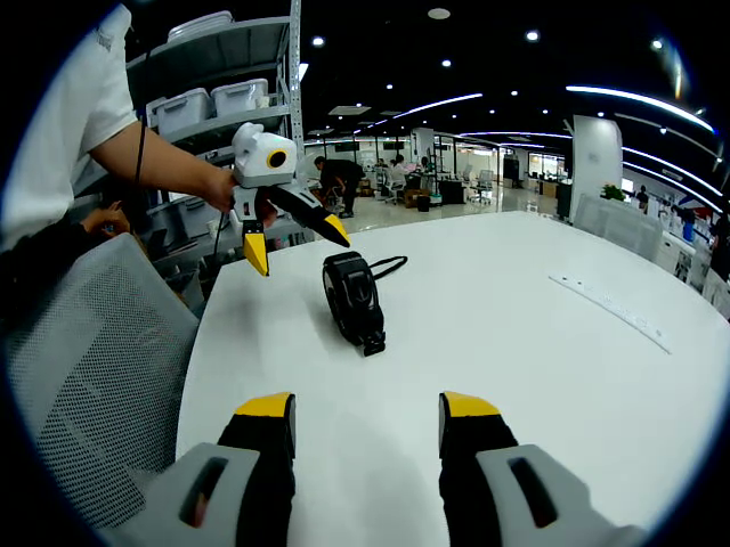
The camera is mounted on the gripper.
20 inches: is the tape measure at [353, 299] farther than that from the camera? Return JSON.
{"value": false}
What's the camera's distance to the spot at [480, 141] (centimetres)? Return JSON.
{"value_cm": 506.3}
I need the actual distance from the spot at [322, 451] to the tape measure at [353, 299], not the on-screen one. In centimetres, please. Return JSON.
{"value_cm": 14.2}
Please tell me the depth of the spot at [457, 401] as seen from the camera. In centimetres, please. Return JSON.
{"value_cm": 9.1}
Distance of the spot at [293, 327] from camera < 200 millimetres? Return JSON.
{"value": false}
